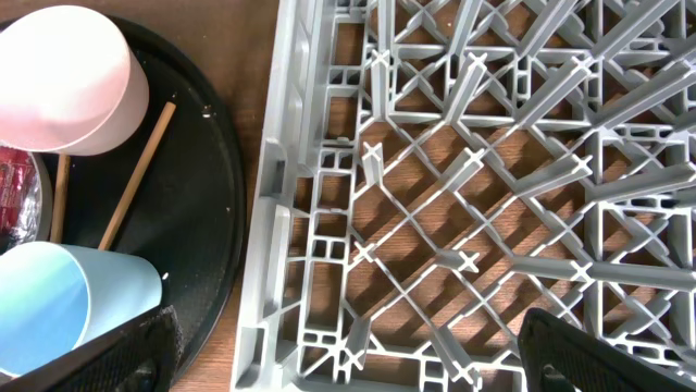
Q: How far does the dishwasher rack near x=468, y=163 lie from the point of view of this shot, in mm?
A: 185
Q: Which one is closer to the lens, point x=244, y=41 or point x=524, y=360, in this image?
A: point x=524, y=360
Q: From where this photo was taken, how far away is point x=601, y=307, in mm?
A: 236
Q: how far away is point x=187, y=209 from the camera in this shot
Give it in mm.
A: 294
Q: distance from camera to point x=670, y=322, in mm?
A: 238
